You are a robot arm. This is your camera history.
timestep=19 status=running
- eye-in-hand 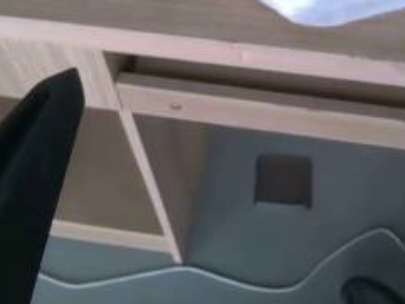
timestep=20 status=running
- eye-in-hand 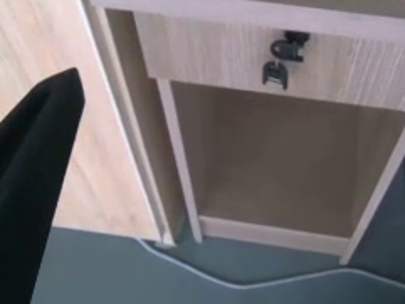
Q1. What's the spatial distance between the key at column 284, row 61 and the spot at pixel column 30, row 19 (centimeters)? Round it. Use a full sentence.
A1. Measured point to point, the key at column 284, row 61 and the spot at pixel column 30, row 19 are 23 cm apart.

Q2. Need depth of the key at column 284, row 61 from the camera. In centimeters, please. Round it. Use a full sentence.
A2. The depth of the key at column 284, row 61 is 48 cm.

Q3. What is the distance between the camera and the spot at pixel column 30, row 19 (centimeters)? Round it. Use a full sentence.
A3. From where the picture was taken, the spot at pixel column 30, row 19 is about 51 cm away.

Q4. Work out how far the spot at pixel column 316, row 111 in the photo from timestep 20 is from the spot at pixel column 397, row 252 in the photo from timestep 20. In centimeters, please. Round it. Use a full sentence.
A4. Going straight from the spot at pixel column 316, row 111 in the photo from timestep 20 to the spot at pixel column 397, row 252 in the photo from timestep 20 covers 31 cm.

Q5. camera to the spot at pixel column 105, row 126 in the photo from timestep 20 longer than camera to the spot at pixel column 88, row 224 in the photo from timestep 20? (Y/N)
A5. N

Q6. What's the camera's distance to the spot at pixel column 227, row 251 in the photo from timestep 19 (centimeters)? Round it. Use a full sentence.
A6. The picture puts the spot at pixel column 227, row 251 in the photo from timestep 19 at a depth of 107 cm.

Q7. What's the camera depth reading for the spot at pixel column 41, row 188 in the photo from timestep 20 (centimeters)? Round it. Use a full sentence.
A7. The scene depth at the spot at pixel column 41, row 188 in the photo from timestep 20 is 11 cm.

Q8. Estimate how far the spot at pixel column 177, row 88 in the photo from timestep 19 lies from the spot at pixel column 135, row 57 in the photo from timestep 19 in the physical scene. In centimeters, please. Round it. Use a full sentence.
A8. The direct distance between the spot at pixel column 135, row 57 in the photo from timestep 19 and the spot at pixel column 177, row 88 in the photo from timestep 19 works out to 6 cm.

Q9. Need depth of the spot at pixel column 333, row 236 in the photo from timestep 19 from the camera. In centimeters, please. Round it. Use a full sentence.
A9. The spot at pixel column 333, row 236 in the photo from timestep 19 sits 106 cm from the camera.

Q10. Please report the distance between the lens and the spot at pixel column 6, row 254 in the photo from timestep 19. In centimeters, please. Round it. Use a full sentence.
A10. The z-distance from the camera to the spot at pixel column 6, row 254 in the photo from timestep 19 is 9 cm.

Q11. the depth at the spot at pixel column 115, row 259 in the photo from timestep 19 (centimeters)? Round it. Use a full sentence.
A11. Looking through the camera, the spot at pixel column 115, row 259 in the photo from timestep 19 is about 108 cm away.

